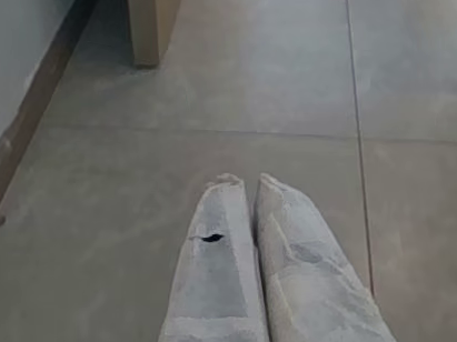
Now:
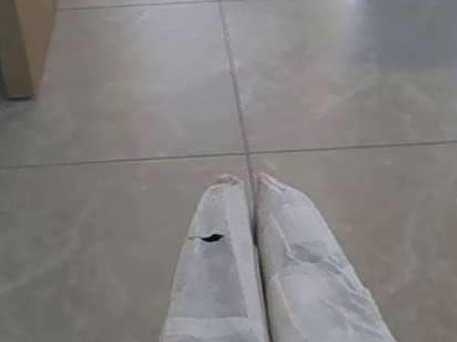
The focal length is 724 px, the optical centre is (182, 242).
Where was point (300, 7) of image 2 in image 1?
[426, 4]
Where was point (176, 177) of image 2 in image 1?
[287, 154]
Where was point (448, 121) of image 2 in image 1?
out of view
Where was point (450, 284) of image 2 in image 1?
out of view
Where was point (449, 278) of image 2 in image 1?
out of view
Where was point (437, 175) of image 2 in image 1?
out of view
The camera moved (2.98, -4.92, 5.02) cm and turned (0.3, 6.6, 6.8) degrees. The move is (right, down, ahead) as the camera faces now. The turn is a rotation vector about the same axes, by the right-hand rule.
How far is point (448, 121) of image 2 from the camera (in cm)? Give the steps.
Match in image 1: out of view, so can't triangulate
Estimated depth ≈ 136.4 cm
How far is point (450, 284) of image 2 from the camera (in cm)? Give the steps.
Match in image 1: out of view, so can't triangulate
Estimated depth ≈ 106.0 cm
